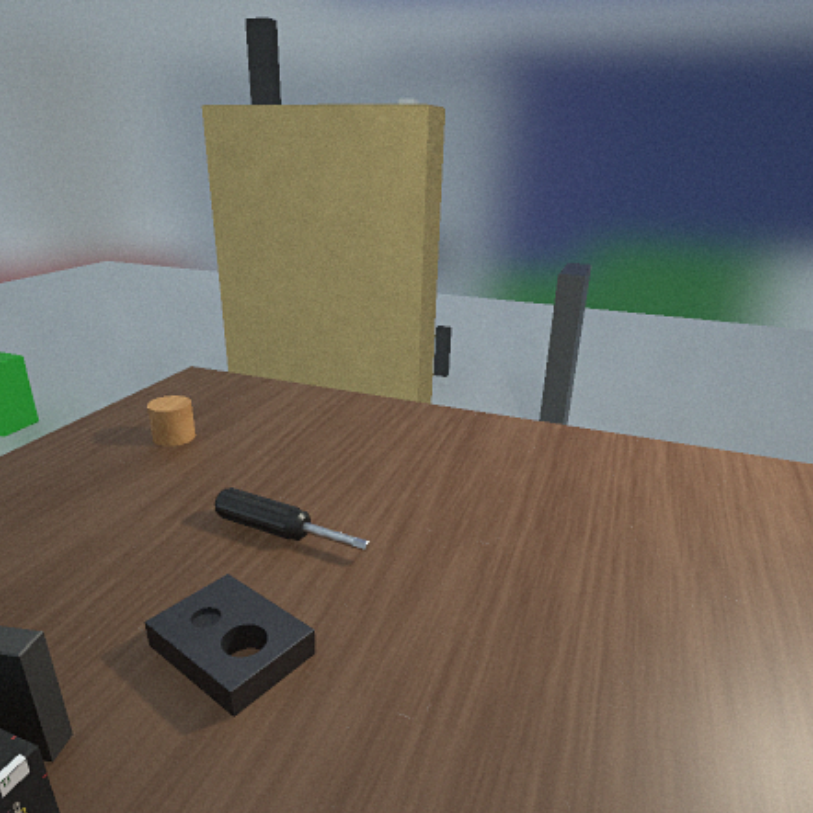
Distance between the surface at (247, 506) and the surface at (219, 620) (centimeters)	11.8 cm
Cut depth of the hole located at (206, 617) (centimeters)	0.4 cm
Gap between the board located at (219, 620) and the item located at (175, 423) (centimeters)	23.5 cm
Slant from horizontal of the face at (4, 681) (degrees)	90°
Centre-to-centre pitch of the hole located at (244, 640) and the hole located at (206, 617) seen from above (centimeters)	3.1 cm
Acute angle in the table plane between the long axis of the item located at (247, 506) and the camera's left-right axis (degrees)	25°
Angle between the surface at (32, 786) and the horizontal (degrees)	90°
